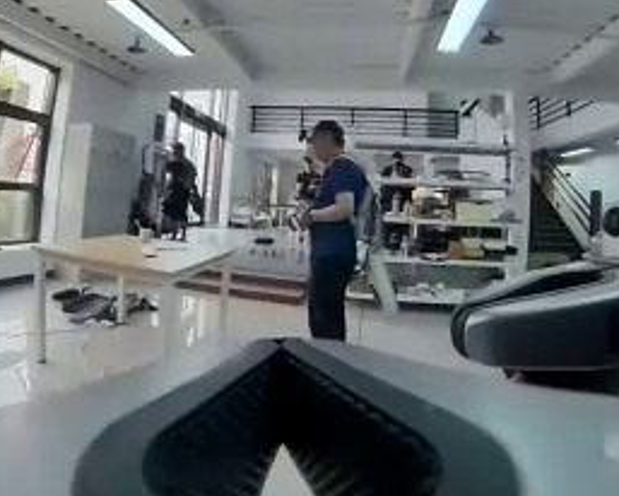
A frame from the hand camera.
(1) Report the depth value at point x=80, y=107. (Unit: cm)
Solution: approx. 365.1 centimetres
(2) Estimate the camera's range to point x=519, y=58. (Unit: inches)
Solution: approx. 135.8 inches
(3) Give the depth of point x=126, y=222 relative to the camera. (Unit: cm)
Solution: approx. 447.0 centimetres
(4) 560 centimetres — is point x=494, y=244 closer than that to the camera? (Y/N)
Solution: Y
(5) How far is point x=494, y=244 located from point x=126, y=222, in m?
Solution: approx. 4.448 metres
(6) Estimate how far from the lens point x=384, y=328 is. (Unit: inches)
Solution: approx. 135.6 inches
